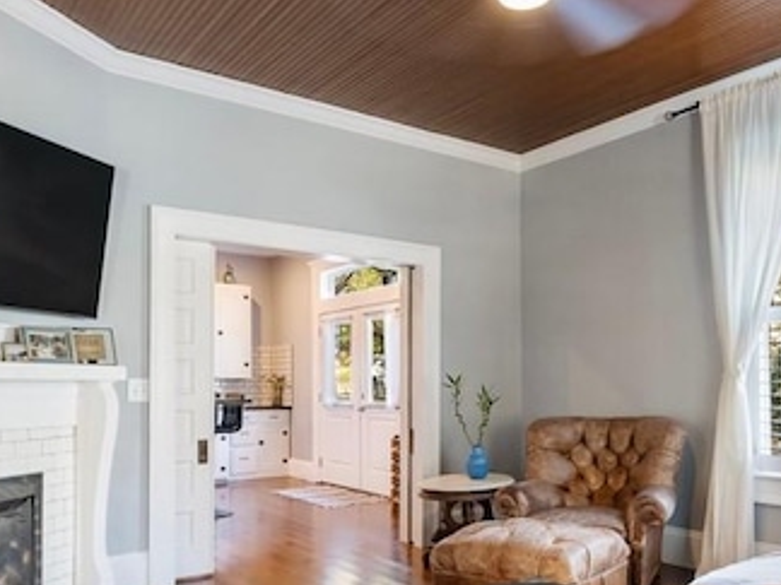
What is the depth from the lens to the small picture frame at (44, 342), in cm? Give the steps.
Opposite edges: (17, 341), (71, 342)
True size parallel to the image plane ≈ 26.8 cm
Size in the image = sqrt((71 - 17)^2 + (342 - 341)^2) = 54 px
Focal length ≈ 700 px
Distance from the camera = focal length * true size / size in the image = 700 * 26.8 / 54 = 347.4 cm
